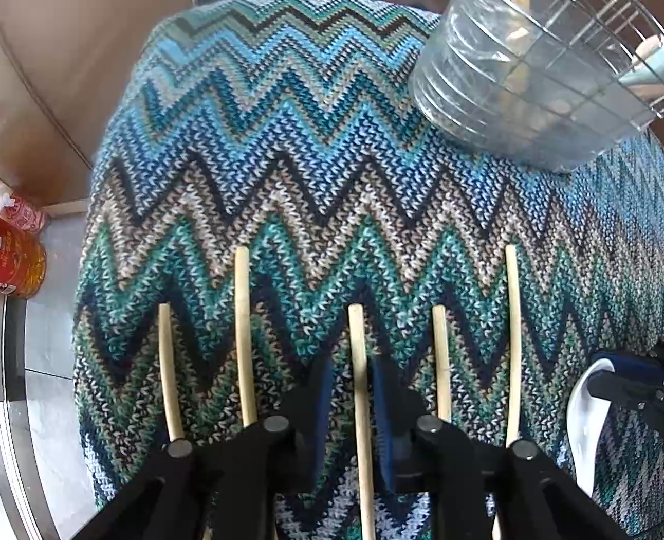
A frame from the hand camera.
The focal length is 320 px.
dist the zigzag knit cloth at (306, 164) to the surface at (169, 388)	11.7 cm.
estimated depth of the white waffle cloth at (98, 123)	No white waffle cloth visible.
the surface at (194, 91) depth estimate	14.1 cm.
